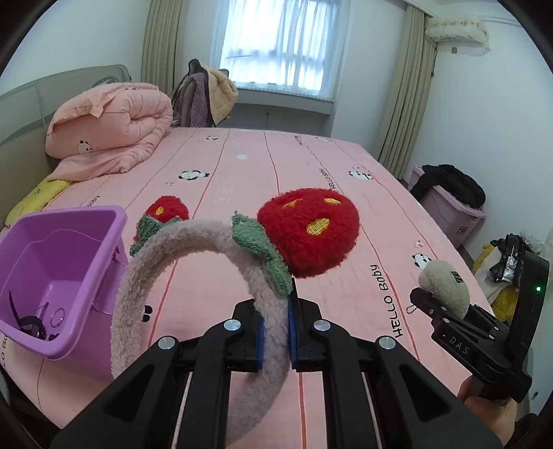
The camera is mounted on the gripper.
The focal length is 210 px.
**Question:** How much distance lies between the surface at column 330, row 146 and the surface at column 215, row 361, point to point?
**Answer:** 56.6 in.

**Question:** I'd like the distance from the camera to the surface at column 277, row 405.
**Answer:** 9.2 in.

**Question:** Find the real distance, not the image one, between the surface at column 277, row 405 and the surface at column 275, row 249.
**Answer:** 10.9 in.

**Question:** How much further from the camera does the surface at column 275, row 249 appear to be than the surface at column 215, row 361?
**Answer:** 1.8 in.

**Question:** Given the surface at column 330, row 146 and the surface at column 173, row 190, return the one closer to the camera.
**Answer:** The surface at column 173, row 190.

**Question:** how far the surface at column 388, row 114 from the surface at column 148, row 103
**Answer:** 92.5 in.

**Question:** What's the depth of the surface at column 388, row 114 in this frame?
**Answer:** 75.5 in.

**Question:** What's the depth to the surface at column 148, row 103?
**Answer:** 32.4 in.

